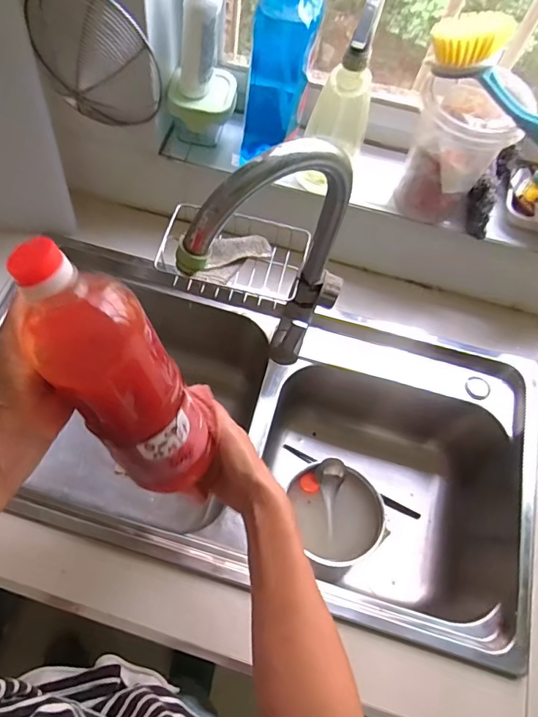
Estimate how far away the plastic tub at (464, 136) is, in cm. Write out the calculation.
Endpoints: (475, 81), (435, 224)
Actual size ≈ 18.7 cm
Size in pixels = sqrt((475 - 435)^2 + (224 - 81)^2) = 148 px
Focal length ≈ 470 px
Depth = focal length * actual size / size in pixels = 470 * 18.7 / 148 = 59.4 cm
